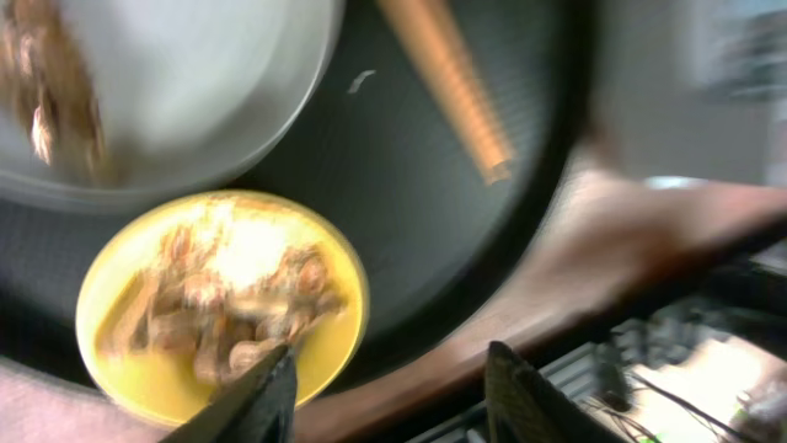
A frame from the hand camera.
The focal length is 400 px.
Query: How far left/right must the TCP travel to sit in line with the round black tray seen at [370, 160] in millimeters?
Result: Left: 13 mm.
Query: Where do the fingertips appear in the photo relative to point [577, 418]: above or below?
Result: Above.
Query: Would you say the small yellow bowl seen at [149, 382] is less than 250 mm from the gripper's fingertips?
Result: Yes.
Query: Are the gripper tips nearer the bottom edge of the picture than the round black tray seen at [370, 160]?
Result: Yes.
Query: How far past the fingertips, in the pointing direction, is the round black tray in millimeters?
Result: 150 mm.
